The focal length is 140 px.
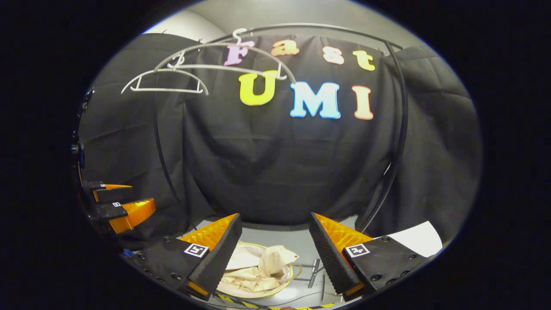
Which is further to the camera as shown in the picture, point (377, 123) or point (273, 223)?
point (273, 223)

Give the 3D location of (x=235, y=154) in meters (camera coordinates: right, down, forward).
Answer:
(-0.295, -0.028, 0.962)

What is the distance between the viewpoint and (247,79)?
0.83 metres

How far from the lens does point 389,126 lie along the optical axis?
2.391 ft

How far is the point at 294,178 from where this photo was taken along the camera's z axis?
98.2cm

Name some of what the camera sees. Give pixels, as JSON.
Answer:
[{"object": "cream clothes", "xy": [262, 269]}]

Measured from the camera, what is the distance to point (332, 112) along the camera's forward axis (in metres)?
0.84

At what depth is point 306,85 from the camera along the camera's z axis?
2.677 ft

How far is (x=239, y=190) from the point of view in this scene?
3.388 feet

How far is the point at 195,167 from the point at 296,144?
836 mm

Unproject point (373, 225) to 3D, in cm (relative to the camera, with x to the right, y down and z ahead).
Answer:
(82.8, 65.1, 82.9)

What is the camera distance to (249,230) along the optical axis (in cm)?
106.7

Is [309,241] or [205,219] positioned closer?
[309,241]

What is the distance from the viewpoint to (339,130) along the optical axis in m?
0.86

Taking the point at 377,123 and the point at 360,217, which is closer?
the point at 377,123

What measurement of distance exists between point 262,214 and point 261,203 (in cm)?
12.7

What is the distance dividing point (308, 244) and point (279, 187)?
0.60 m

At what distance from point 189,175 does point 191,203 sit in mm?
318
